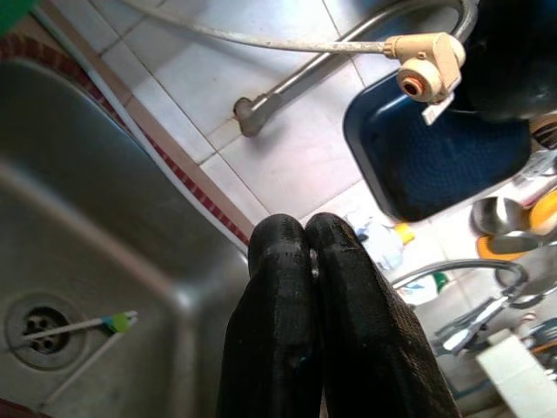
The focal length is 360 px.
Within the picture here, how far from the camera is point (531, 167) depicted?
0.63 meters

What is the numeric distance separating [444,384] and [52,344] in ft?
1.33

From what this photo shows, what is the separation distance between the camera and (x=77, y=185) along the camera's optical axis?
0.41 meters

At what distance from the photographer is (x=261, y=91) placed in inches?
19.15

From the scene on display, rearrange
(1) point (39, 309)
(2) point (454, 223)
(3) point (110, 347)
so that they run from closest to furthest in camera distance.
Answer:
1. (1) point (39, 309)
2. (3) point (110, 347)
3. (2) point (454, 223)

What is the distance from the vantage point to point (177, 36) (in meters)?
0.43

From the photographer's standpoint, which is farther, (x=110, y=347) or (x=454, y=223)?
(x=454, y=223)

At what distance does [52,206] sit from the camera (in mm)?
412

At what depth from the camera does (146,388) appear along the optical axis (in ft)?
1.36

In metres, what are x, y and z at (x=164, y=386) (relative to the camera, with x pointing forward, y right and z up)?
(0.435, -0.146, -0.222)

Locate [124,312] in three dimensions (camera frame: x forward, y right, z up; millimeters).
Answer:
(446, -201, -132)

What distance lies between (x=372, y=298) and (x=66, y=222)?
0.46 meters

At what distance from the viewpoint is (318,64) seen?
461 millimetres

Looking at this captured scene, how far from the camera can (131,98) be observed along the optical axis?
0.44m

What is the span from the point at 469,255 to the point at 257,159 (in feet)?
1.67

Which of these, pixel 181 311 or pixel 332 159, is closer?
pixel 181 311

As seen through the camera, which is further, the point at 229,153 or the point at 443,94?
the point at 229,153

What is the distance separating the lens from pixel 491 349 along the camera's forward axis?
2.376ft

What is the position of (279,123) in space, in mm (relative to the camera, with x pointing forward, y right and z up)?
(519, -3, 127)

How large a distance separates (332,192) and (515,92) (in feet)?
0.97

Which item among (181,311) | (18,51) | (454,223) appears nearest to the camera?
(18,51)

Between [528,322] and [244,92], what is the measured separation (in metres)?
0.73

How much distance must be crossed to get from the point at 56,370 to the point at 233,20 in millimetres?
435
